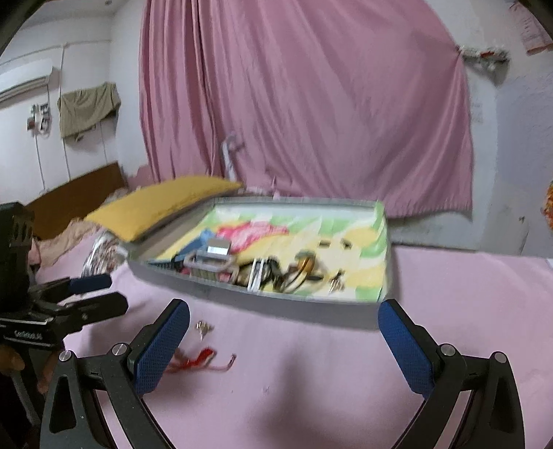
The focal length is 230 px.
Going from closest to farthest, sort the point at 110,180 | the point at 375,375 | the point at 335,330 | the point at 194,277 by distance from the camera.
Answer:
the point at 375,375
the point at 335,330
the point at 194,277
the point at 110,180

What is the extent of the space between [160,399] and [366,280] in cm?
23.6

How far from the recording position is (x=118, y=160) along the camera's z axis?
7.146 ft

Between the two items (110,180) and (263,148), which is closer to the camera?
(263,148)

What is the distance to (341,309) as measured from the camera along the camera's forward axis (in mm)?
169

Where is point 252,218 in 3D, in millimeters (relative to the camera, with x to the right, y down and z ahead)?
(-47, -12, 439)

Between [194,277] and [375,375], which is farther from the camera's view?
[194,277]

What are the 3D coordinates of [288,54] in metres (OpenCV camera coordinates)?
(0.061, -1.000, 1.040)

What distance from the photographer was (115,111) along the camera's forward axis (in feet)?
6.25

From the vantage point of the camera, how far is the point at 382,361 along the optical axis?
5.60 inches

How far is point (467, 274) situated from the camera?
202 millimetres

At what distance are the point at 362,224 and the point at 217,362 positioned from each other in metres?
0.30

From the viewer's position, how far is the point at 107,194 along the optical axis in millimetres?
2021

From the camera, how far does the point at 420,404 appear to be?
0.316 feet

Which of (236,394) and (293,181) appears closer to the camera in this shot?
(236,394)

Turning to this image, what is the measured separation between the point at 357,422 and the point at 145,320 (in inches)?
9.37

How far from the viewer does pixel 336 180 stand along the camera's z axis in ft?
4.26

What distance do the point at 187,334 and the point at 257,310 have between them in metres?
0.08

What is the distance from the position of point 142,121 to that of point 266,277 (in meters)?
2.11

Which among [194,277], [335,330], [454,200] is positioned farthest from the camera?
[454,200]

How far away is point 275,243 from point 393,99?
3.597 ft

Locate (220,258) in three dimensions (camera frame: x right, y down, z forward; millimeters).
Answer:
(-65, 38, 252)

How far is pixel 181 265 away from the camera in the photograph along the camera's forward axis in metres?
0.26
